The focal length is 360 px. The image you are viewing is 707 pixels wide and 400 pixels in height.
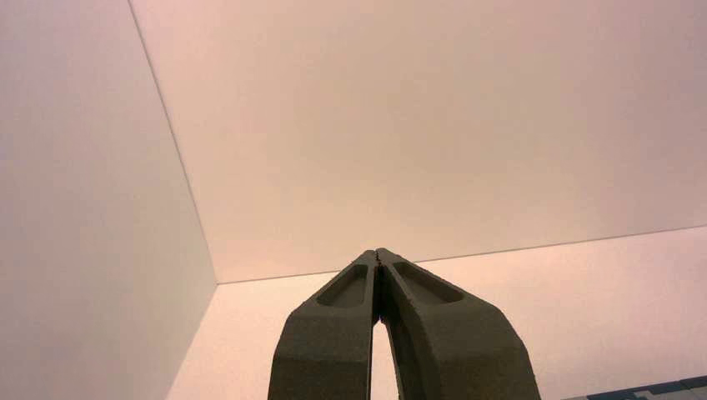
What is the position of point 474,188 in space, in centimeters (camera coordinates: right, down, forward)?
(21.1, -2.5, 62.5)

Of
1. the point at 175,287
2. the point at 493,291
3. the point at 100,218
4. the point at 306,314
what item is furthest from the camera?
the point at 493,291

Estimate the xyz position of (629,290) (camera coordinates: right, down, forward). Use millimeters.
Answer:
(428, 136, 553)

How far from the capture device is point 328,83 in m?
0.536

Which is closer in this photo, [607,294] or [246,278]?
[607,294]

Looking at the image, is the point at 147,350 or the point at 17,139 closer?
the point at 17,139

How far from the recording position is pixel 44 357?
1.021 ft

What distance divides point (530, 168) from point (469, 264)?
7.77 inches

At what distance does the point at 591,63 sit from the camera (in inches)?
21.70

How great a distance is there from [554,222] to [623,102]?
0.745ft

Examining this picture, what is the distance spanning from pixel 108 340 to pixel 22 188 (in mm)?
179

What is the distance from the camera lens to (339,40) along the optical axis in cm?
51.2

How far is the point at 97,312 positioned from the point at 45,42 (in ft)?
0.894

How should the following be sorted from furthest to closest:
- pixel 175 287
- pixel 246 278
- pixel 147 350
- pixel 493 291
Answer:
pixel 246 278 → pixel 493 291 → pixel 175 287 → pixel 147 350

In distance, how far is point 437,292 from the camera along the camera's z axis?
0.315 feet

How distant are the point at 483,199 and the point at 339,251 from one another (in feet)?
0.892

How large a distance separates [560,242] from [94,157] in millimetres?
749

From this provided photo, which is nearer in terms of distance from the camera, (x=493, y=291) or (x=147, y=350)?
(x=147, y=350)

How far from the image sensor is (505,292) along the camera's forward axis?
58.0 cm

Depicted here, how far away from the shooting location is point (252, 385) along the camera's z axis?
0.472 m

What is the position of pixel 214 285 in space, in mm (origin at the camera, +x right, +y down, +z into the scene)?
(-249, 149, 651)

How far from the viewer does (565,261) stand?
0.630m

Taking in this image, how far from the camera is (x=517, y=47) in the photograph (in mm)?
534
